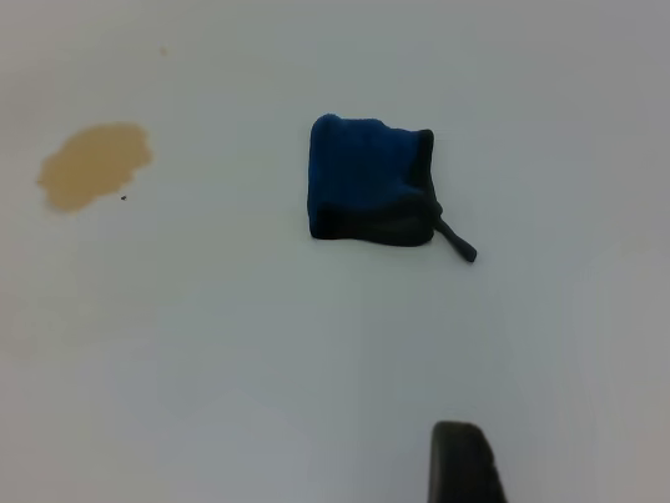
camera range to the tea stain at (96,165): 612 mm
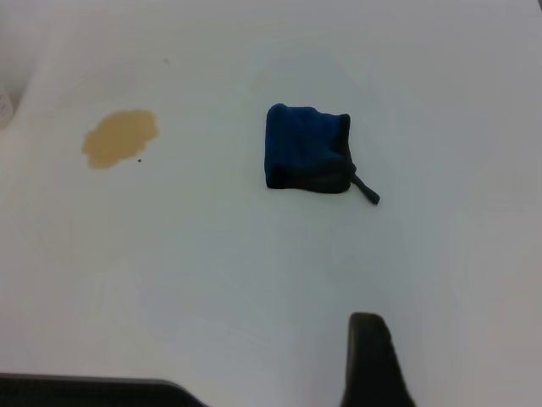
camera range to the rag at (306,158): 570 mm
